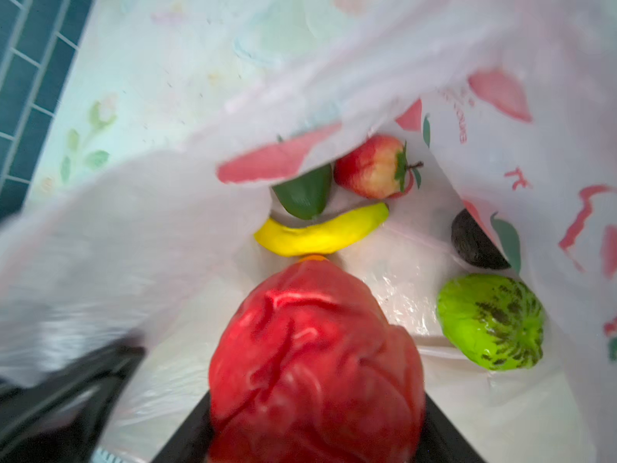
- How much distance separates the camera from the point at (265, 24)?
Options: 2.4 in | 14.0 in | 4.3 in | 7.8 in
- 14.0 in
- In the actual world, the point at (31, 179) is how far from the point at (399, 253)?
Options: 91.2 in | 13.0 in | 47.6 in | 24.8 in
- 24.8 in
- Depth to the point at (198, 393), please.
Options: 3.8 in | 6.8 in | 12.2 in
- 12.2 in
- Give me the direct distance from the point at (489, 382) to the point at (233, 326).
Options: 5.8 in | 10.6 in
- 10.6 in
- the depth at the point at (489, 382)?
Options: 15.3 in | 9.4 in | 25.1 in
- 9.4 in
